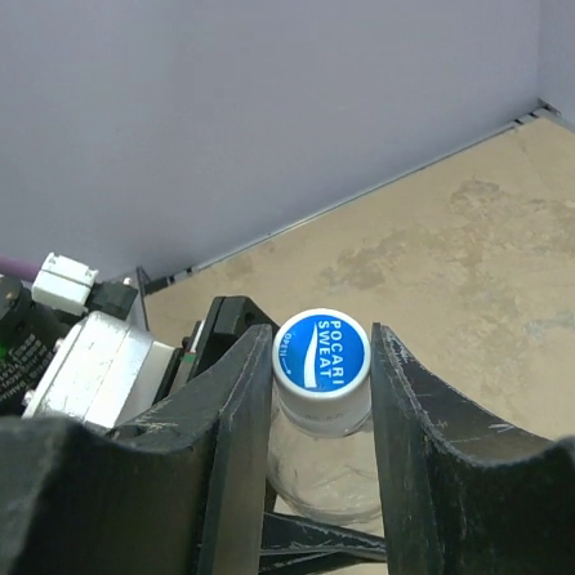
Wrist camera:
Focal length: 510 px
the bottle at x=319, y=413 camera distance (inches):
5.3
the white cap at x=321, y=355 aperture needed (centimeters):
1.9
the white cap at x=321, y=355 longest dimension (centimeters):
3.6
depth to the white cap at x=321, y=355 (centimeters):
13.6
